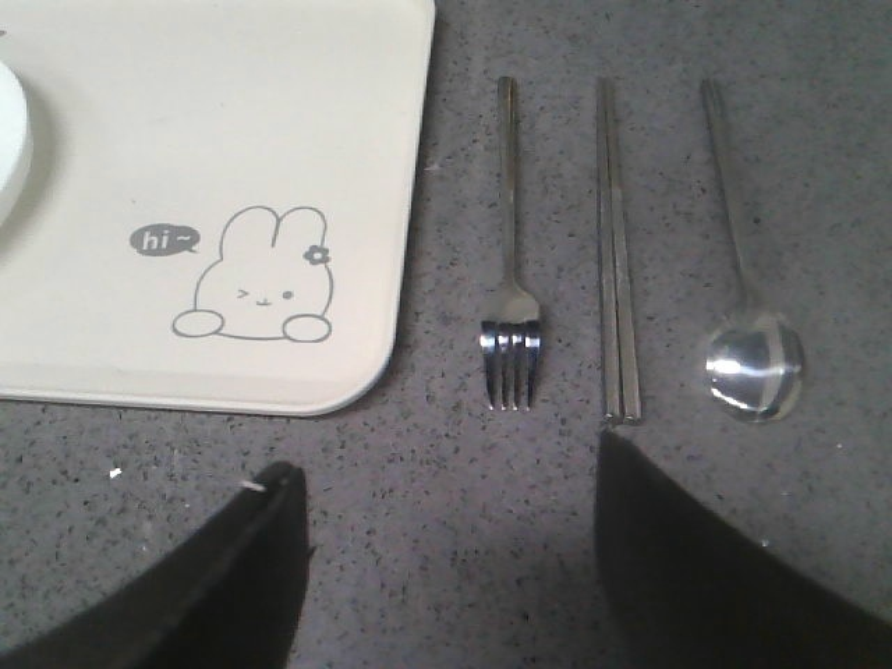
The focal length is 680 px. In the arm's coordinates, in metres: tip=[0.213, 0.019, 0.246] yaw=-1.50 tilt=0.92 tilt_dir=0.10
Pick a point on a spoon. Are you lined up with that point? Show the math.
Spoon: pixel (757, 358)
Where the gripper would land if lowered straight down: (476, 629)
Gap right in the image ~ 0.115 m
Gap up in the image ~ 0.097 m
Image right, in the arm's axes = (cos(yaw), sin(yaw)) = (cos(-1.50), sin(-1.50)) = (0.071, -0.997)
Image up, in the arm's axes = (-sin(yaw), cos(yaw)) = (0.997, 0.071)
Move = gap right * image right + gap up * image up = 0.115 * (0.071, -0.997) + 0.097 * (0.997, 0.071) = (0.105, -0.108) m
New position = tip + move = (0.213, 0.019) + (0.105, -0.108) = (0.318, -0.089) m
Distance to move = sqrt(0.105**2 + (-0.108)**2) = 0.151 m
Lined up (within 0.02 m)? 0.151 >= 0.02, so no
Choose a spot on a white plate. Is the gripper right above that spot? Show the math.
White plate: pixel (202, 244)
Where the gripper would land if lowered straight down: (476, 629)
Gap right in the image ~ -0.119 m
Gap up in the image ~ 0.162 m
Image right, in the arm's axes = (cos(yaw), sin(yaw)) = (cos(-1.50), sin(-1.50)) = (0.071, -0.997)
Image up, in the arm's axes = (-sin(yaw), cos(yaw)) = (0.997, 0.071)
Move = gap right * image right + gap up * image up = -0.119 * (0.071, -0.997) + 0.162 * (0.997, 0.071) = (0.153, 0.130) m
New position = tip + move = (0.213, 0.019) + (0.153, 0.130) = (0.366, 0.149) m
Distance to move = sqrt(0.153**2 + 0.130**2) = 0.201 m
Lined up (within 0.02 m)? 0.201 >= 0.02, so no
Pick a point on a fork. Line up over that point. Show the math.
Fork: pixel (509, 328)
Where the gripper would land if lowered straight down: (476, 629)
Gap right in the image ~ 0.018 m
Gap up in the image ~ 0.113 m
Image right, in the arm's axes = (cos(yaw), sin(yaw)) = (cos(-1.50), sin(-1.50)) = (0.071, -0.997)
Image up, in the arm's axes = (-sin(yaw), cos(yaw)) = (0.997, 0.071)
Move = gap right * image right + gap up * image up = 0.018 * (0.071, -0.997) + 0.113 * (0.997, 0.071) = (0.114, -0.010) m
New position = tip + move = (0.213, 0.019) + (0.114, -0.010) = (0.327, 0.009) m
Distance to move = sqrt(0.114**2 + (-0.010)**2) = 0.114 m
Already lined up (within 0.02 m)? 0.114 >= 0.02, so no
